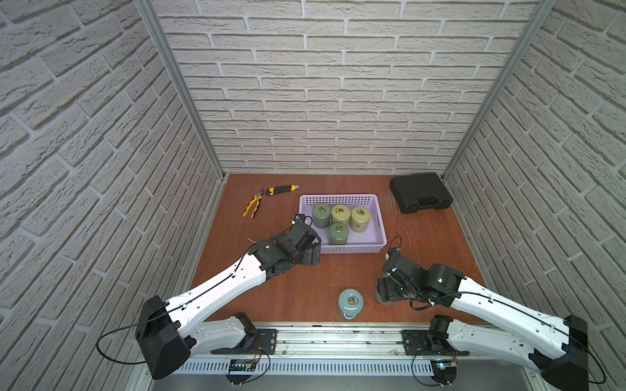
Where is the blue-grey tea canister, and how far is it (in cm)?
(351, 301), 74.7 cm
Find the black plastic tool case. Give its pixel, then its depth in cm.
(412, 193), 108.1 cm
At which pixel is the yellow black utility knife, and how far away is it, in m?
(271, 191), 1.141 m
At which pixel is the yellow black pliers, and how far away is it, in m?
(257, 198), 1.109 m
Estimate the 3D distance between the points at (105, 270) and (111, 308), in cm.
10.9
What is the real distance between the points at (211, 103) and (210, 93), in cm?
4.4
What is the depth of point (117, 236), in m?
0.629
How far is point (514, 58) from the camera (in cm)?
80.5
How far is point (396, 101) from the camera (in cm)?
96.2
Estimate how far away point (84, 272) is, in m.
0.546
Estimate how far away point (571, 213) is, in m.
0.634
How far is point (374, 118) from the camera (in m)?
1.023
